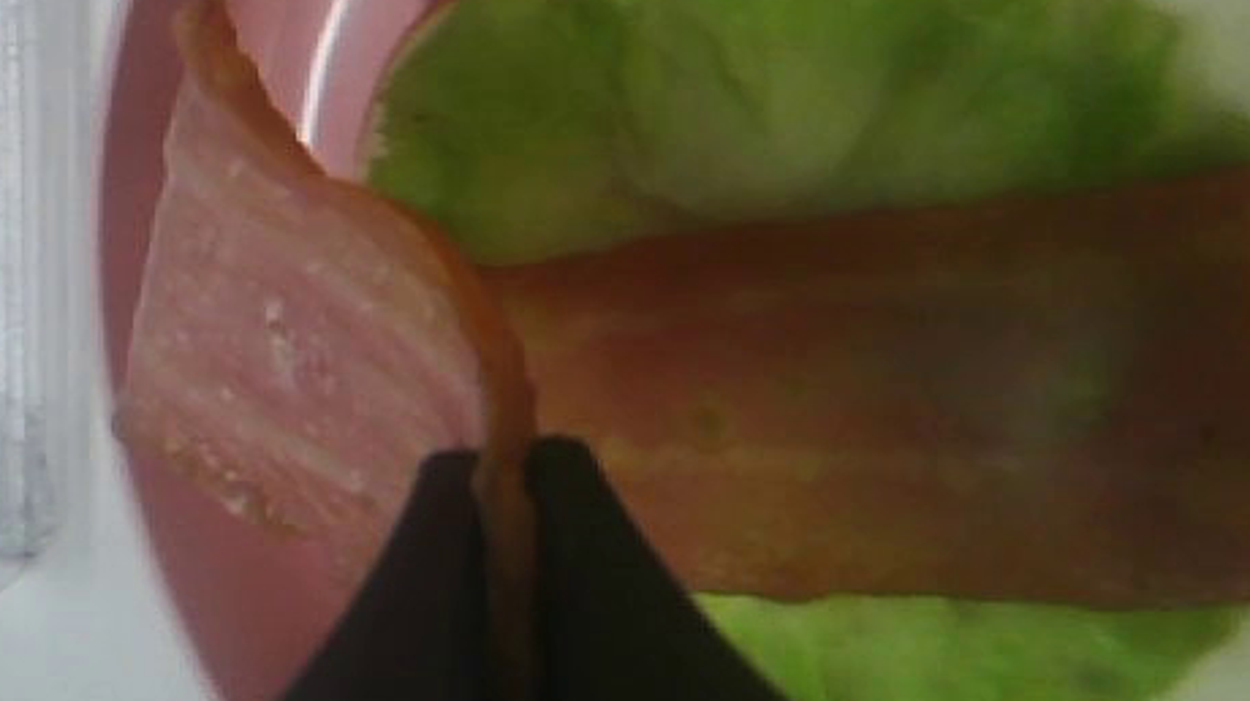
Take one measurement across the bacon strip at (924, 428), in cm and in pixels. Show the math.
Physical size ≈ 4.1 cm
Endpoints: (918, 211), (930, 592)
Size in pixels = √((930 − 918)² + (592 − 211)²) = 381 px
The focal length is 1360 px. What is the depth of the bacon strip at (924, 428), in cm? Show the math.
Depth = focal length × physical size ÷ size in pixels = 1360 × 4.1 ÷ 381 = 14.6 cm
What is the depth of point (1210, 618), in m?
0.14
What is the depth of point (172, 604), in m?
0.21
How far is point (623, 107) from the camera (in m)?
0.16
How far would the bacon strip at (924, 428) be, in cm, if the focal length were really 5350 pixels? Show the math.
Depth = focal length × physical size ÷ size in pixels = 5350 × 4.1 ÷ 381 = 57.6 cm
